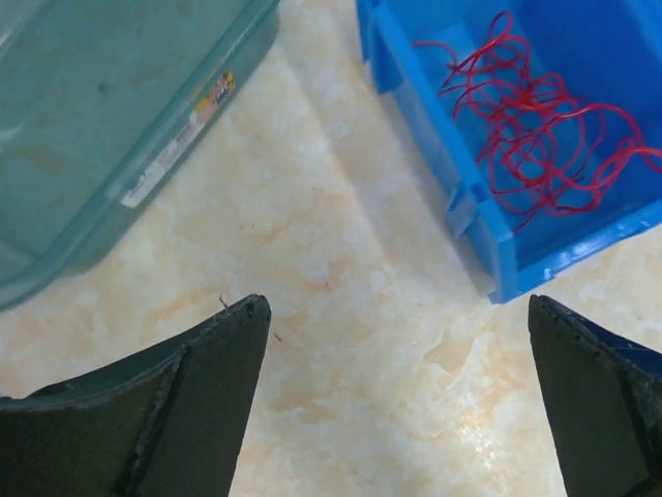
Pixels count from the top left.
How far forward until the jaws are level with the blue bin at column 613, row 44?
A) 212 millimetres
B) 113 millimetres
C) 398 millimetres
A
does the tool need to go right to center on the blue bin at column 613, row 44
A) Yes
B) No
A
